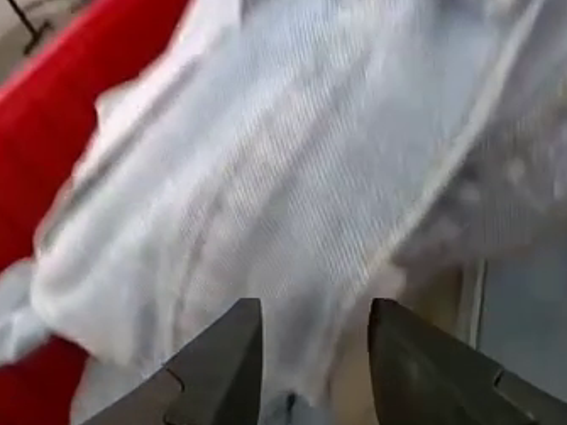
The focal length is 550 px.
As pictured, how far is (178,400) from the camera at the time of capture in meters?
0.063

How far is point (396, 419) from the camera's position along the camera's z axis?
0.307 ft

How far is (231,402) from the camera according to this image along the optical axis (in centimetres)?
6.4

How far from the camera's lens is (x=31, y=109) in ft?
1.075

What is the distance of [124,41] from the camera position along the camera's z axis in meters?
0.376

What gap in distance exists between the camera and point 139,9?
0.382 meters

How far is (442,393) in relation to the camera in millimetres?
73

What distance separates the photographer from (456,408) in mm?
69

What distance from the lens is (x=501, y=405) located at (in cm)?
6.4
